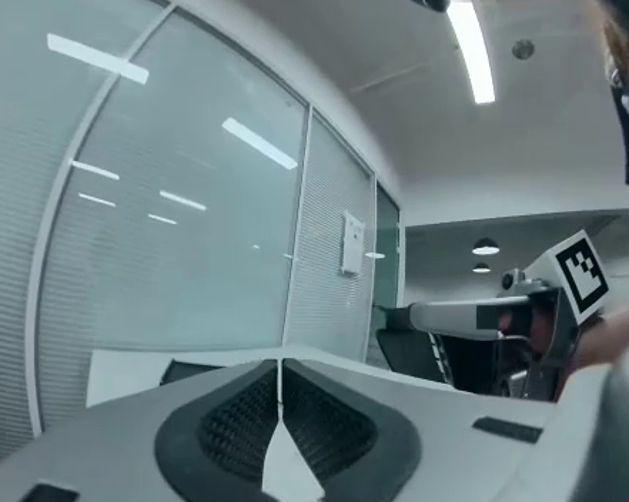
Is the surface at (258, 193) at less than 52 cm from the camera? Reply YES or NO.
NO

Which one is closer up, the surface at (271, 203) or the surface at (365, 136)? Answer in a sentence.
The surface at (271, 203) is nearer the lens.

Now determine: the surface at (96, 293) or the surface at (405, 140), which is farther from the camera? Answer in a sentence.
The surface at (405, 140) is deeper.

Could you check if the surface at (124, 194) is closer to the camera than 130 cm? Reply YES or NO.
YES

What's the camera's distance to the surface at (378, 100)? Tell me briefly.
Depth: 222.4 cm.

